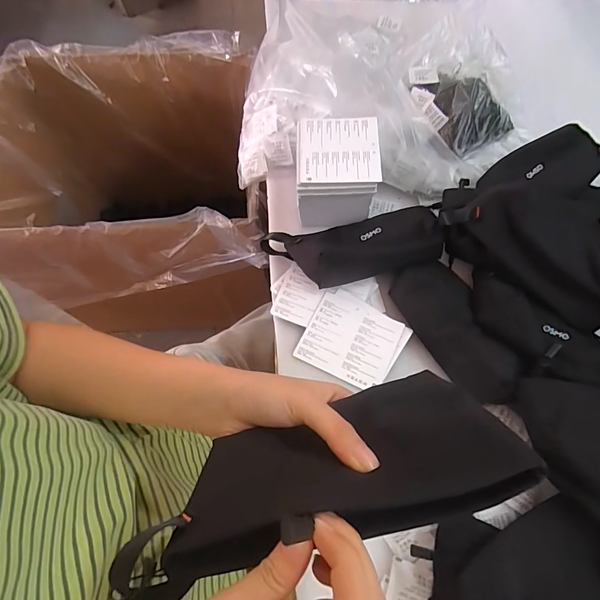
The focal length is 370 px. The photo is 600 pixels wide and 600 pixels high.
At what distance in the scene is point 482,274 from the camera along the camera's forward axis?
1.440ft

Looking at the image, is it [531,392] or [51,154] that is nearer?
[531,392]

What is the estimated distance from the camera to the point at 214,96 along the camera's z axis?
0.97 meters

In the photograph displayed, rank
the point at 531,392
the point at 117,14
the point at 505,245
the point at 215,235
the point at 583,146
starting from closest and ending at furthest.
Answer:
the point at 531,392, the point at 505,245, the point at 583,146, the point at 215,235, the point at 117,14

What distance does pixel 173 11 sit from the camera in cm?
225.6

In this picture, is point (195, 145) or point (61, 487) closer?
point (61, 487)

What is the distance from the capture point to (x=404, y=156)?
19.37 inches

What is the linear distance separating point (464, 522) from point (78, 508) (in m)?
0.32

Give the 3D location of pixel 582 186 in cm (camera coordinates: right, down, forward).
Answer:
(36.2, -14.5, 47.8)

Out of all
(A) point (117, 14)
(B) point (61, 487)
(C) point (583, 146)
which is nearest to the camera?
(B) point (61, 487)

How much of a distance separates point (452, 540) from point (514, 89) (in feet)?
1.95

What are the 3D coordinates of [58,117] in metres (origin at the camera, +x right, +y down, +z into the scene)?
(-0.650, -0.492, 1.008)

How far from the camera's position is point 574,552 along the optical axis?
321 millimetres

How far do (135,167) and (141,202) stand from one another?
10.6 cm

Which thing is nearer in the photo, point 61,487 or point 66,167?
point 61,487

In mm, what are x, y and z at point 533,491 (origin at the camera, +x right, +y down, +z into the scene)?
(228, 187, 365)

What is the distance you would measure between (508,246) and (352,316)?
0.19m

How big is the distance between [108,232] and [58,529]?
0.59 meters

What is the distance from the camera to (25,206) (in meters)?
0.85

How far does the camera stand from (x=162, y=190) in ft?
3.92

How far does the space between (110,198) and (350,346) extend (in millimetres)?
1066

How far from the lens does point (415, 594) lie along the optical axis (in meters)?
0.33

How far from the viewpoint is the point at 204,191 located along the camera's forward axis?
3.928 ft
